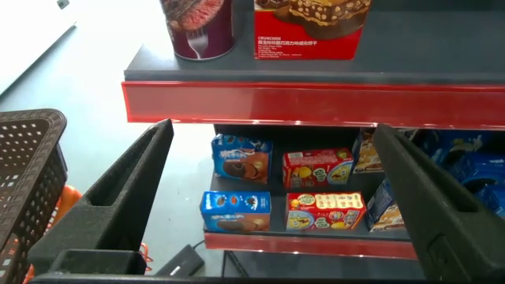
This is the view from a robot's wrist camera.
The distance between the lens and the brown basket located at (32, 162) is 27 cm.
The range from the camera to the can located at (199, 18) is 23 cm.
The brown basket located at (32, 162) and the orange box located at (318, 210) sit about 44 cm from each other.
